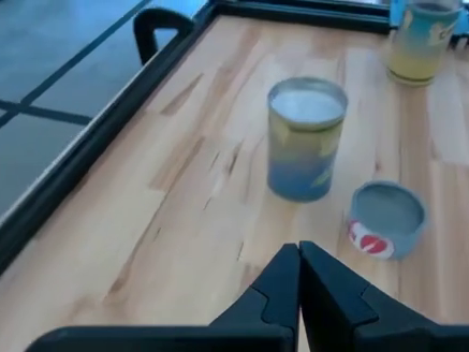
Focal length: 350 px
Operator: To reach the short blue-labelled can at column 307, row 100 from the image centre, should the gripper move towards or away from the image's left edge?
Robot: away from
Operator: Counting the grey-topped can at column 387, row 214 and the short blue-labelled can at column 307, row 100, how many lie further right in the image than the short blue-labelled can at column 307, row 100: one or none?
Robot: one
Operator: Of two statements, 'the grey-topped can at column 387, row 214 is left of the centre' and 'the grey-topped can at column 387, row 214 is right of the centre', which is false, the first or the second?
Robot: the first
